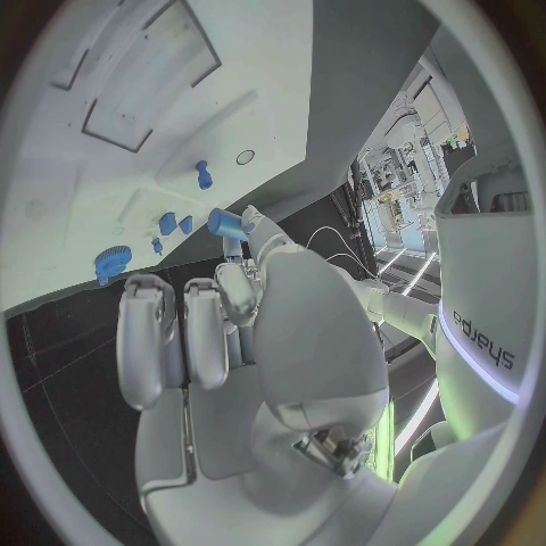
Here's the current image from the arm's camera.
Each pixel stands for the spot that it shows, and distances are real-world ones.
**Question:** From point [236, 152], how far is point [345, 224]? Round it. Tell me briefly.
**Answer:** Estimated: 25 inches.

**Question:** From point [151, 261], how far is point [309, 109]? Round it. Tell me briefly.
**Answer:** Estimated: 14 inches.

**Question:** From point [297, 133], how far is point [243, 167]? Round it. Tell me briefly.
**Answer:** Estimated: 3 inches.

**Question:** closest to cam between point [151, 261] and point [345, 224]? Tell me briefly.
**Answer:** The nearer one is point [151, 261].

